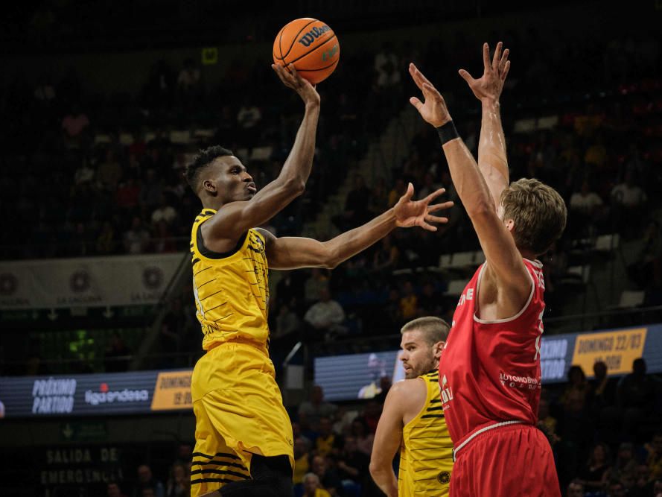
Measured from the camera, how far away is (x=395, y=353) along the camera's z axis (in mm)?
14291

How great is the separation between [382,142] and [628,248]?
7.05 m

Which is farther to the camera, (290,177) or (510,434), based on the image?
(290,177)

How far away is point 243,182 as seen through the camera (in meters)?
5.65

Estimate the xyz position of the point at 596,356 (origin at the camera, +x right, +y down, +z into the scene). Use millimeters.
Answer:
(3444, 1399, 12813)

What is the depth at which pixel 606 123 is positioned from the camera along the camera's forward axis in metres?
17.5

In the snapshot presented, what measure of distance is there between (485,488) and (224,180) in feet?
8.05

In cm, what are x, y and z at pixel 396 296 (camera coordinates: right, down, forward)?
(105, 76, 1586)

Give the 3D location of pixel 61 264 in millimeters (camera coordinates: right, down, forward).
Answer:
(-5178, 300, 19164)

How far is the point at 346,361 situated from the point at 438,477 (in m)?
9.06

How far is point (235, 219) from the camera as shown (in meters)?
5.15

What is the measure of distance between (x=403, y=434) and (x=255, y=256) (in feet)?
4.81

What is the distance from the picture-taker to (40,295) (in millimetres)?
19139

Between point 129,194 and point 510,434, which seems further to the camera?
point 129,194

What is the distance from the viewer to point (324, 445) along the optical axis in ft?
42.3

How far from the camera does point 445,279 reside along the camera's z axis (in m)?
16.5

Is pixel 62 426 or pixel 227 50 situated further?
pixel 227 50

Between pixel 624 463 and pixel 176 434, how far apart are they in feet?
26.6

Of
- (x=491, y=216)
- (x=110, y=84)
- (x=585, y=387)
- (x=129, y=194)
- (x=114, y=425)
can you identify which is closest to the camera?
(x=491, y=216)

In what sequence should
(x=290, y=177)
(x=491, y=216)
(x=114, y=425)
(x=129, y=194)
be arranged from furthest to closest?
(x=129, y=194), (x=114, y=425), (x=290, y=177), (x=491, y=216)

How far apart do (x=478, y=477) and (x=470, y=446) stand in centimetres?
13

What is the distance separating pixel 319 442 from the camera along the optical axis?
42.5 ft

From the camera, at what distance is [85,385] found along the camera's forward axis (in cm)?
1688
